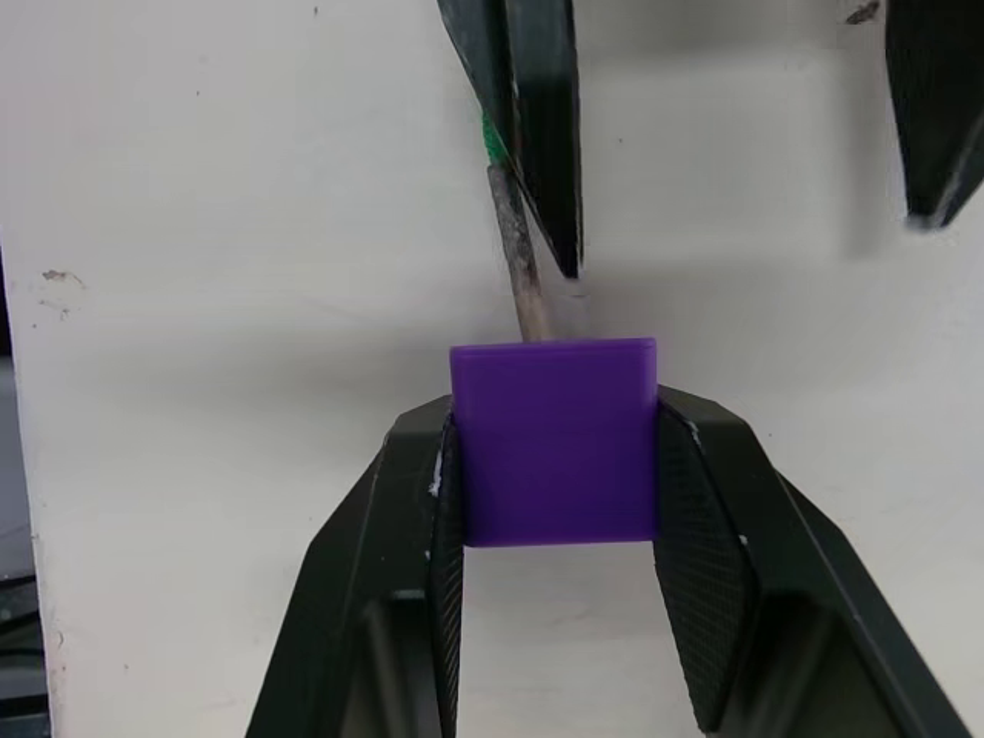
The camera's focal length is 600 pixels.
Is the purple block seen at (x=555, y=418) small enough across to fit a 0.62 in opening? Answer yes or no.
no
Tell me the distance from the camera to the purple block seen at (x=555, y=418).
3.3 in
